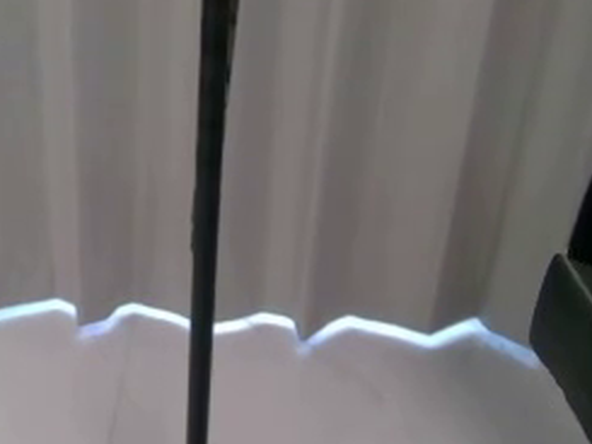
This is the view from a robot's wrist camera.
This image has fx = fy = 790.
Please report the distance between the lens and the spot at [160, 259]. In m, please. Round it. 1.5 m.
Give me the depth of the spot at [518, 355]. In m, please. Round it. 1.5 m.
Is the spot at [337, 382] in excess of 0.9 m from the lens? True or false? True.
